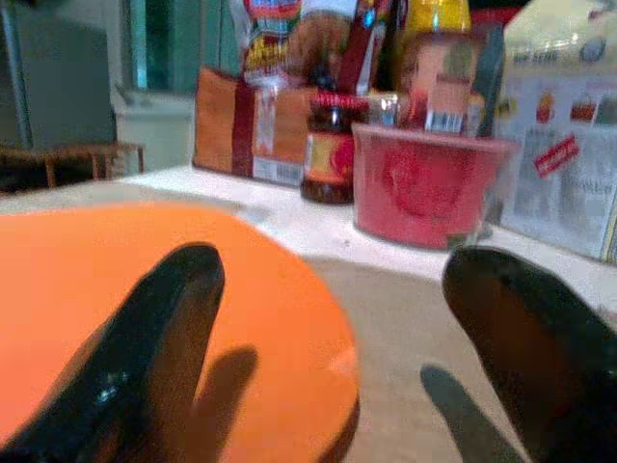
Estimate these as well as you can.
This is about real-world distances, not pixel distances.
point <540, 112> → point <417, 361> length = 28.2 cm
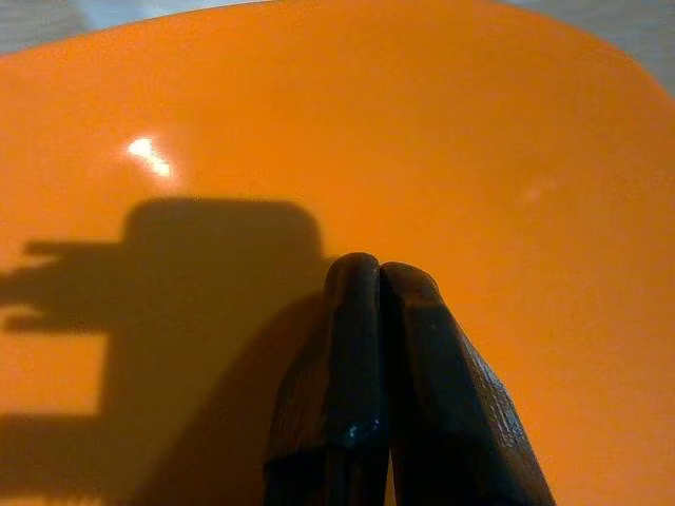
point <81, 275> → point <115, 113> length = 4.5 cm
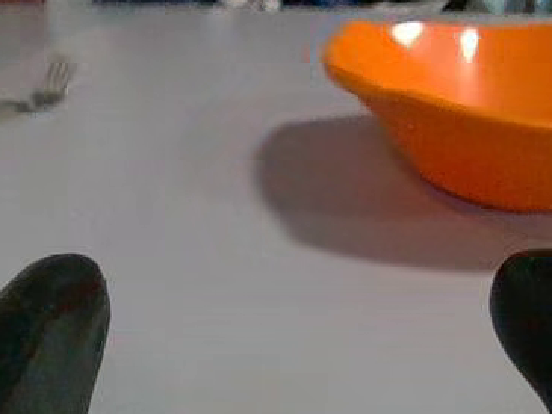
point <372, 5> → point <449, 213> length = 67.7 cm
